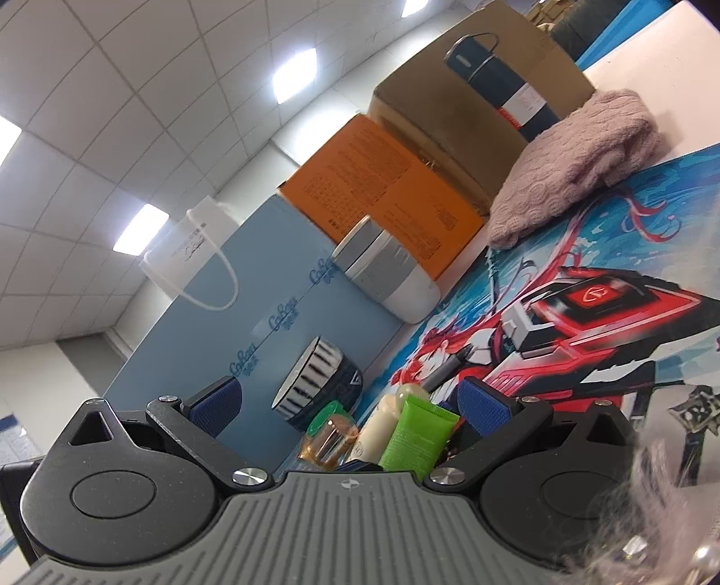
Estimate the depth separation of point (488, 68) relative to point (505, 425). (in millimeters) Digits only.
267

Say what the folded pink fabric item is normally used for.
Drying or wiping things

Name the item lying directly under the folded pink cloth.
The colorful illustrated mat

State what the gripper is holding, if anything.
Nothing

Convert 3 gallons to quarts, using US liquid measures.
3 US gallons equal 12 quarts.

